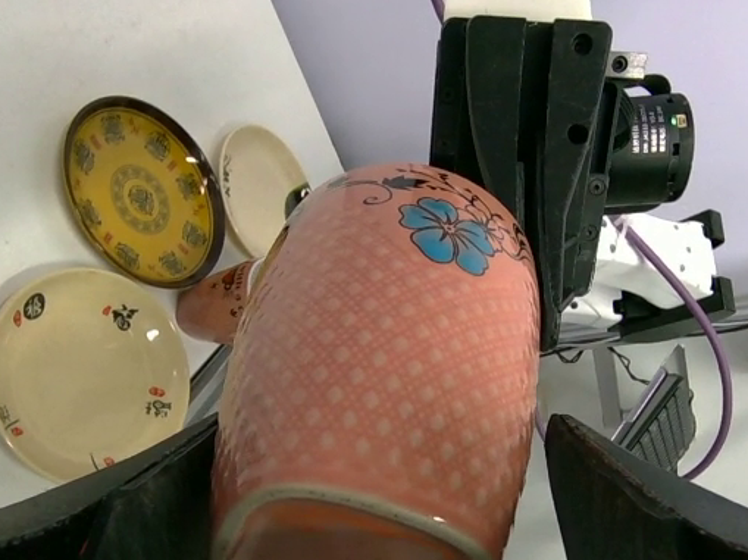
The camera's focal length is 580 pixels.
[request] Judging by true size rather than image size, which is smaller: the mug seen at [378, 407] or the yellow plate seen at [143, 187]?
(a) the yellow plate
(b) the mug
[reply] (b)
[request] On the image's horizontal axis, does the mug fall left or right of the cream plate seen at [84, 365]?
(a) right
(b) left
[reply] (a)
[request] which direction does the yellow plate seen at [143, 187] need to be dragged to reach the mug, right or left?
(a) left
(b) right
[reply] (b)
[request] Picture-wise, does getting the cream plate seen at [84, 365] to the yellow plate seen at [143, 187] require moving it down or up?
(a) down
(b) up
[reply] (b)
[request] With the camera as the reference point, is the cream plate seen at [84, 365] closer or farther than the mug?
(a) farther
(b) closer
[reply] (a)
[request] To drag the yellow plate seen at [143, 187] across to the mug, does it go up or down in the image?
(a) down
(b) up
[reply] (a)
